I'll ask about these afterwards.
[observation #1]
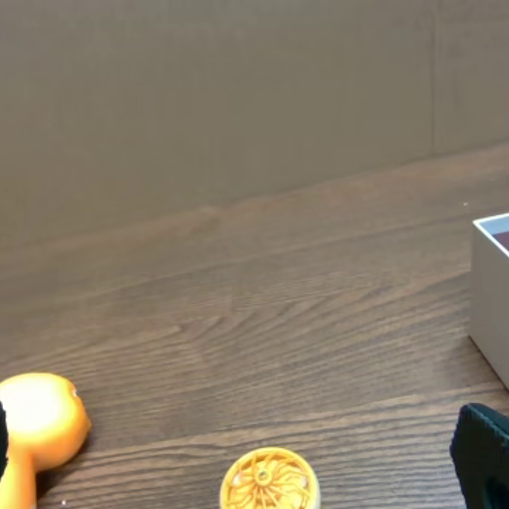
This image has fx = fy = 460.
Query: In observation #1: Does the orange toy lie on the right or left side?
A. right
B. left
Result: B.
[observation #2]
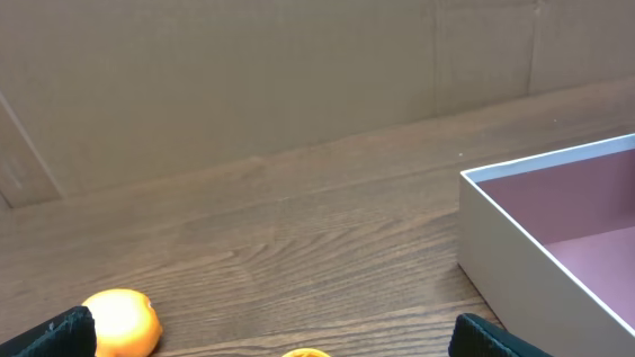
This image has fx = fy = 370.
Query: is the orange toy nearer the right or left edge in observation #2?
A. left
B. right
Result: A.
